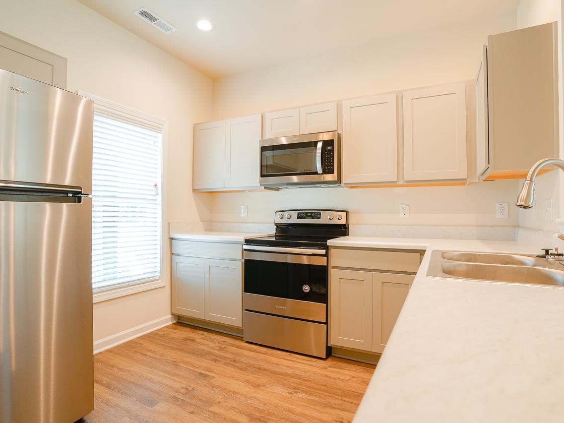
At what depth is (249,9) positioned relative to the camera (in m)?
2.53

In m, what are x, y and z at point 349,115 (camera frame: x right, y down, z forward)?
(0.58, -0.82, 2.73)

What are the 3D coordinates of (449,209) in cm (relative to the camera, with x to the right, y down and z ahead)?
(142, -2, 269)

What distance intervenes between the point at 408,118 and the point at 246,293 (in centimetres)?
197

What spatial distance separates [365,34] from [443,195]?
1.59 meters

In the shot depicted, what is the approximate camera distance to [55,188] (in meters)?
1.54

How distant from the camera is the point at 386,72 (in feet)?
9.67

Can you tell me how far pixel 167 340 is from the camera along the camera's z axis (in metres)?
2.82

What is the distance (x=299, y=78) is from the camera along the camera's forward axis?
3.35 m

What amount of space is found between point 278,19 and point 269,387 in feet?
9.12

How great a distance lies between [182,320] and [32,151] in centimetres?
230

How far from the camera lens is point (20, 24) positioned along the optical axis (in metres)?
2.15

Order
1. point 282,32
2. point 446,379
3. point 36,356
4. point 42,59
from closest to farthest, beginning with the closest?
point 446,379 < point 36,356 < point 42,59 < point 282,32

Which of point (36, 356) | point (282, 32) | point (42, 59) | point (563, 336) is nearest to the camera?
point (563, 336)

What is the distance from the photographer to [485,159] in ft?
6.18

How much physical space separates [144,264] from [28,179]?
5.50ft

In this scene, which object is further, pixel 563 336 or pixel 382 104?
pixel 382 104

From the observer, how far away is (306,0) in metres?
2.41

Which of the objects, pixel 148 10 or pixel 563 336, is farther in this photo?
pixel 148 10

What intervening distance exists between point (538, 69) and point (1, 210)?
2.65m

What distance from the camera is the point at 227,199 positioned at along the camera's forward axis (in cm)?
376

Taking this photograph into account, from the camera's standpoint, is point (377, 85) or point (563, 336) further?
point (377, 85)

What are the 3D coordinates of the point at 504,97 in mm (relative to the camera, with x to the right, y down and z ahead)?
(1220, -626, 1745)
